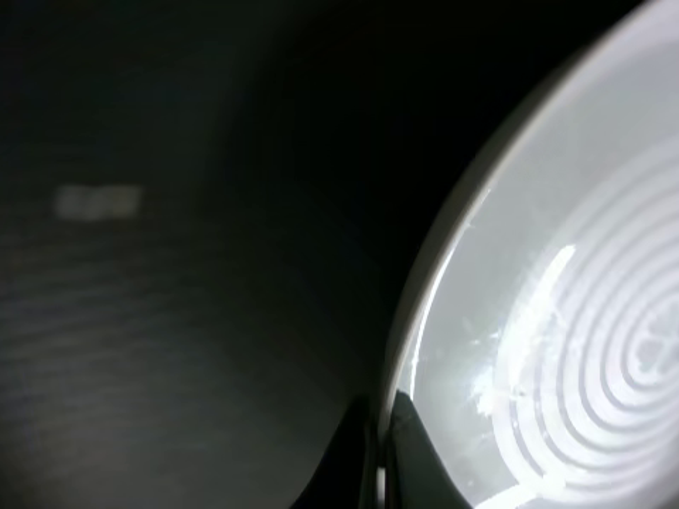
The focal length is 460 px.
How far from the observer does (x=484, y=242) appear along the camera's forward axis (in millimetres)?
102

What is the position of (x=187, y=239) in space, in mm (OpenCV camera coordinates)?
(-29, -3, 93)

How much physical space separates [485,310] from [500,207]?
0.026 m

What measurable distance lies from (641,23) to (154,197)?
0.107m

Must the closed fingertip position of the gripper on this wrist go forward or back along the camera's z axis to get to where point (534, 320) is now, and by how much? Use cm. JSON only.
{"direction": "forward", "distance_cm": 2.0}

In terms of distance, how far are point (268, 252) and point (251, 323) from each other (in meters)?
0.017

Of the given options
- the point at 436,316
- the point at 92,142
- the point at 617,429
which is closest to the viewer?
the point at 92,142

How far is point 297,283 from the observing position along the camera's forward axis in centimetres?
10.2

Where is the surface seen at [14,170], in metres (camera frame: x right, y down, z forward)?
(-0.054, -0.014, 0.083)

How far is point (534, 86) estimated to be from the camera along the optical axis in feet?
0.314

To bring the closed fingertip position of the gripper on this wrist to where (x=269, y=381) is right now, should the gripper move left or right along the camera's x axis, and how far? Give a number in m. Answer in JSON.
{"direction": "left", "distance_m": 0.025}

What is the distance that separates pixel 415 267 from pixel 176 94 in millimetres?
60

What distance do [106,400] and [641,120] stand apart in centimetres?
13.8

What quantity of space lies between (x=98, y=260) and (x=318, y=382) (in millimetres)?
55

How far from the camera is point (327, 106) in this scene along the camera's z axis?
0.090 m

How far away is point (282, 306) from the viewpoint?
10.3 centimetres

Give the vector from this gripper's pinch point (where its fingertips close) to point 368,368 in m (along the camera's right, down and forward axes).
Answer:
(-0.001, -0.005, 0.023)

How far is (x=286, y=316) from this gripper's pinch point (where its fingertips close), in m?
0.030

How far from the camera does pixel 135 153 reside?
8.6cm

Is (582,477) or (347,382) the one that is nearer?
(347,382)

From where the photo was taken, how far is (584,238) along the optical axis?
0.110 m

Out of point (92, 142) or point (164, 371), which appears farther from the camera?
point (164, 371)

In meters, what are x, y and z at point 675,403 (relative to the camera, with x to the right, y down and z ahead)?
(0.110, 0.049, 0.139)

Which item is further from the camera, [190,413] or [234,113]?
[190,413]

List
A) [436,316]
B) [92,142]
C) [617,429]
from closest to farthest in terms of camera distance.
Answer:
[92,142] → [436,316] → [617,429]

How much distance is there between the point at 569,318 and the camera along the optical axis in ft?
0.384

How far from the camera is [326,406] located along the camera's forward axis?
0.119m
